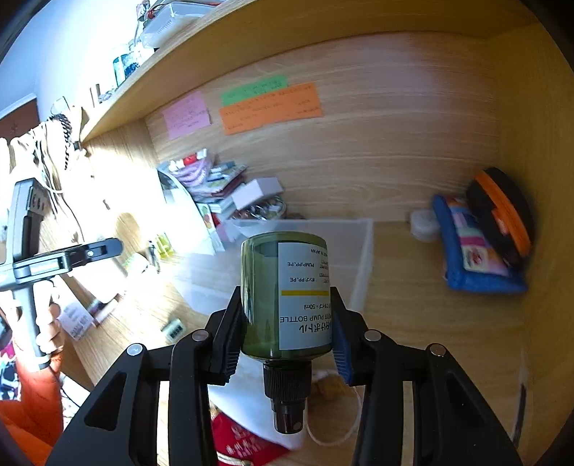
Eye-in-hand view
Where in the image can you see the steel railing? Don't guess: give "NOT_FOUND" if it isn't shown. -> NOT_FOUND
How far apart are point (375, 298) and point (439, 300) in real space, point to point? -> 3.6 in
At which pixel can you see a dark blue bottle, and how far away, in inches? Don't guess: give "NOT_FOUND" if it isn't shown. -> NOT_FOUND
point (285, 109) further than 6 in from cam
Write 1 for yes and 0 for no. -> 1
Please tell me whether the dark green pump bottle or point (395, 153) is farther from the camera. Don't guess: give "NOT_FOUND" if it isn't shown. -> Point (395, 153)
